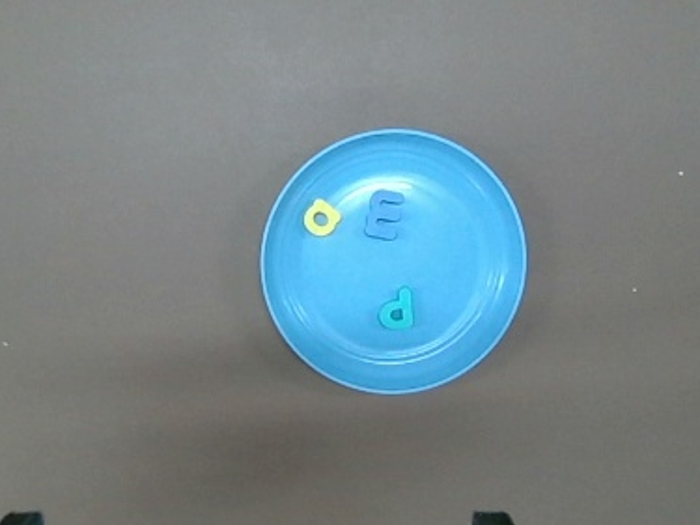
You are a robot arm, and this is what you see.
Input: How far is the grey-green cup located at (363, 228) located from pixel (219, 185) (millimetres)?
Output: I can't spot any grey-green cup.
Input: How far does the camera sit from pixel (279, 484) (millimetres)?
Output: 575 mm
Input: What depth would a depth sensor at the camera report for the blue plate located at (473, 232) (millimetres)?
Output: 557 mm
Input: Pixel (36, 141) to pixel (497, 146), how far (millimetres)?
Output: 351 mm
